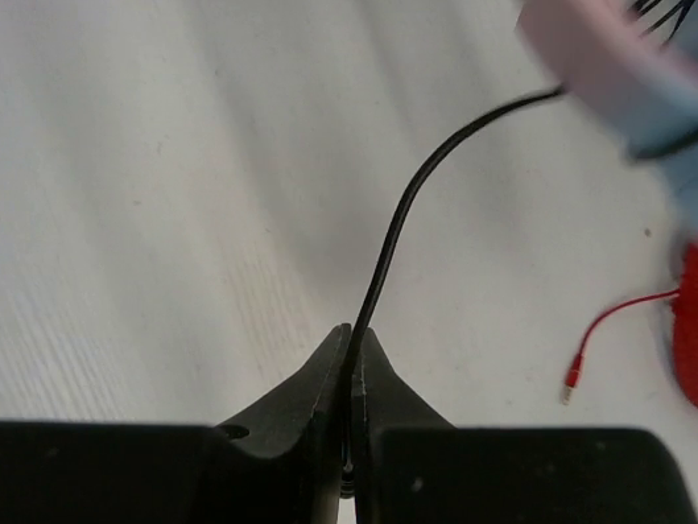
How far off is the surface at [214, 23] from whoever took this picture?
It's 30.9 centimeters away.
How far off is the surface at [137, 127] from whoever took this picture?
It's 29.1 centimeters away.
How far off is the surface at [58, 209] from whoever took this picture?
It's 27.6 centimeters away.
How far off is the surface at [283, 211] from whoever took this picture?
It's 31.1 centimeters away.
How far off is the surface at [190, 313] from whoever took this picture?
It's 29.0 centimeters away.
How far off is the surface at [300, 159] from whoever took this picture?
It's 31.7 centimeters away.
